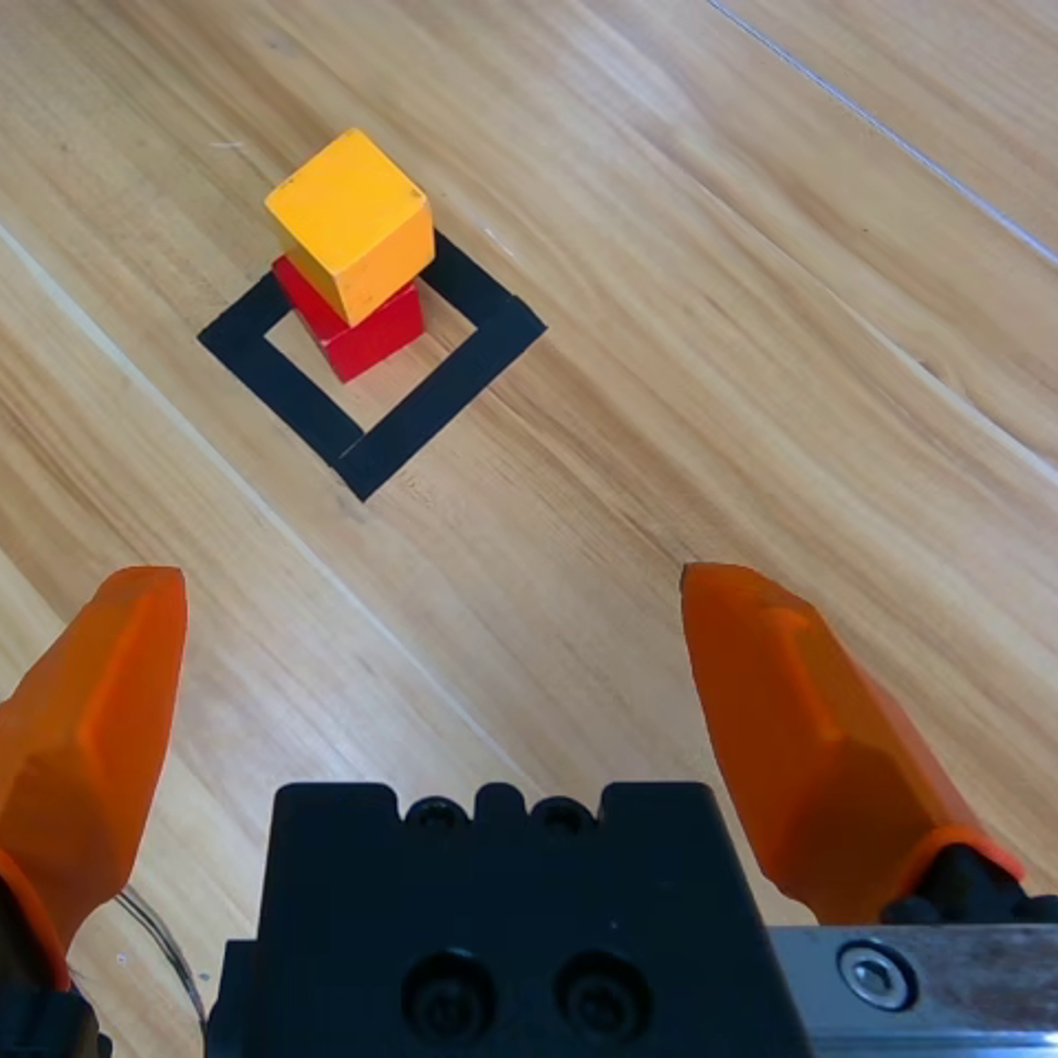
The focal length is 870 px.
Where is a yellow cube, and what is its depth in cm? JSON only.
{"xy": [353, 219], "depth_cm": 27.6}
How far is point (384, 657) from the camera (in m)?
0.330
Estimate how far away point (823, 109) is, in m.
0.350
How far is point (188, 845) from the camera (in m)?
0.325
